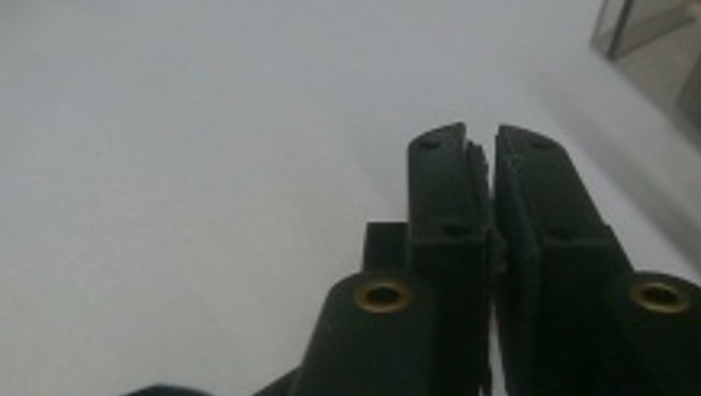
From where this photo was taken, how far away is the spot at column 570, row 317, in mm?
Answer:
76
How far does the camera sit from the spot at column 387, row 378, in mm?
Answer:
61
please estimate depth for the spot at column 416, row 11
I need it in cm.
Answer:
27.2
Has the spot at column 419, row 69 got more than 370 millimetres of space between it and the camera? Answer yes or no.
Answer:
no
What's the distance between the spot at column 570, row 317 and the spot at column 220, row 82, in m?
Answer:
0.197
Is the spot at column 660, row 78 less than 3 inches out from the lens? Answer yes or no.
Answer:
no
